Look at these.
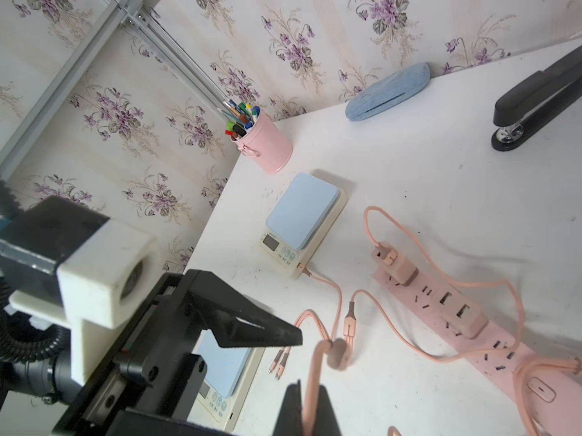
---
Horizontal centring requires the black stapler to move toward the left.
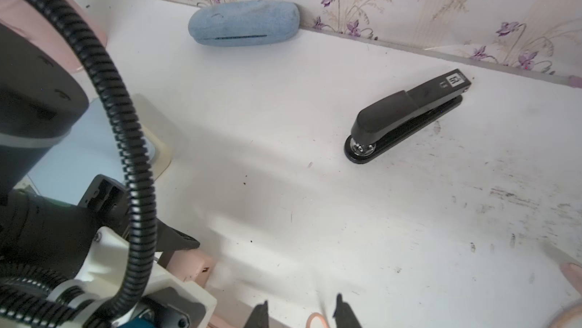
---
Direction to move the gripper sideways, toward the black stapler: right.
